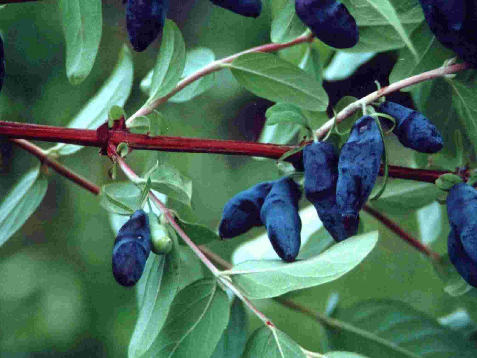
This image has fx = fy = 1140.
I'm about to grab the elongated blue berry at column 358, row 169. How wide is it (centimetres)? Around 0.7 cm, I'd say.
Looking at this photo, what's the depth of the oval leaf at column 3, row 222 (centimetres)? Looks like 28.3 cm.
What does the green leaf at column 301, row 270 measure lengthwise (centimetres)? I'd say 2.9 cm.
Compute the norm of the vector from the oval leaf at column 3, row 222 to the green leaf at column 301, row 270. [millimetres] Somewhere around 94 mm.
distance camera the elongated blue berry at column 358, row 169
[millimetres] Approximately 216 mm.
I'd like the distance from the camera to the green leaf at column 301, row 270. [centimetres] 22.4 cm from the camera.
